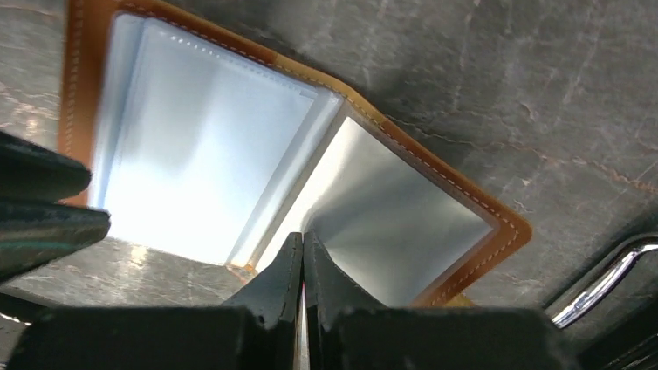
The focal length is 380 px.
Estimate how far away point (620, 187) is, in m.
0.139
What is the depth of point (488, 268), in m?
0.159
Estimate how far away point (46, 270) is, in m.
0.209
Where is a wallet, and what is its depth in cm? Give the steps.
Pixel: (240, 153)
Endpoints: (63, 85), (483, 273)
Size in the image = √((483 - 63)² + (273 - 85)²) = 460 px
True size ≈ 18.3 cm
Distance from the camera = focal length · true size / size in the image = 380 · 18.3 / 460 = 15.1 cm
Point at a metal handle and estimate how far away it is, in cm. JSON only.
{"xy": [590, 290], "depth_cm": 16.0}
